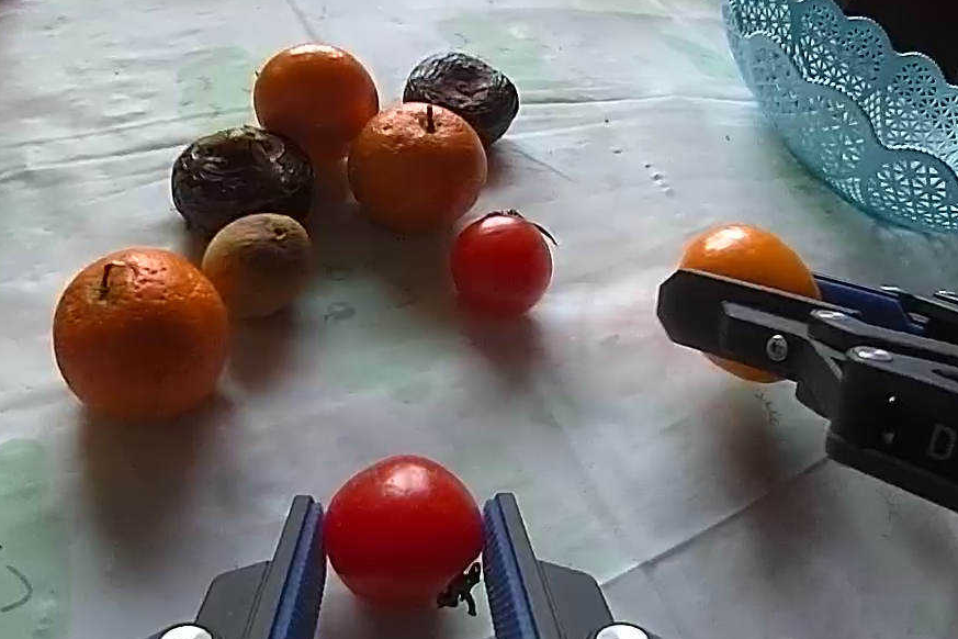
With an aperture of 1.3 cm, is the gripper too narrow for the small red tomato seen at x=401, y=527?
yes
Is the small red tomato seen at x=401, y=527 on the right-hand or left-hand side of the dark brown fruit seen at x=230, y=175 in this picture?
right
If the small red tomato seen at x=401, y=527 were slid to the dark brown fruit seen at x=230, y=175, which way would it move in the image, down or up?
up
